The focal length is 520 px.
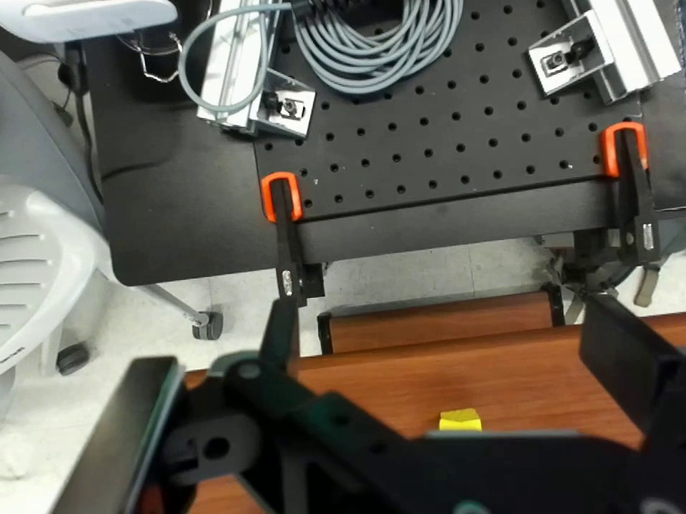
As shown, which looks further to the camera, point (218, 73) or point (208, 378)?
point (218, 73)

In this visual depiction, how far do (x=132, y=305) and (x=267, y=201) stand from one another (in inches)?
38.00

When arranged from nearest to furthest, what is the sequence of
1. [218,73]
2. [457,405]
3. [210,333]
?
[218,73] < [457,405] < [210,333]

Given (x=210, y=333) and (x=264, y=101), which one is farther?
(x=210, y=333)

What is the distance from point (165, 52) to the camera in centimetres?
43.8

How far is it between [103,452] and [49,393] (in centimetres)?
143.5

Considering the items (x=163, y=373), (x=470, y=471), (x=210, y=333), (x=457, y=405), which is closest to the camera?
(x=470, y=471)

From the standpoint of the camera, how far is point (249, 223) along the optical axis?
1.495ft

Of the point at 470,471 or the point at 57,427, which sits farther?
the point at 57,427

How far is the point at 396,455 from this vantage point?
8.1cm

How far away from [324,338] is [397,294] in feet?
0.682

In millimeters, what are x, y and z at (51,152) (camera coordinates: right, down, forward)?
(-430, -154, 785)

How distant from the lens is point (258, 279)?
1.285 meters

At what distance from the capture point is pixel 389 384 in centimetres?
45.5

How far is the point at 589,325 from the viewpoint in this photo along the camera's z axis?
0.157 meters

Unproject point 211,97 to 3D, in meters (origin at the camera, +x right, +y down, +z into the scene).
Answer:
(-0.100, -0.122, 0.405)

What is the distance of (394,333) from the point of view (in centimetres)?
107.9

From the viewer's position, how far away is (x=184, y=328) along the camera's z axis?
1.276 metres

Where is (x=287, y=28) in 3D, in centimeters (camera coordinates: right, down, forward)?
(-4.5, -18.7, 43.1)

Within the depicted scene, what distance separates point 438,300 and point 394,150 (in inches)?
33.14

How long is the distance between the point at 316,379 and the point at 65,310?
1.681 feet

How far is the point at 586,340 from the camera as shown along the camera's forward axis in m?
0.159

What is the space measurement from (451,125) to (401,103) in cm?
4.5
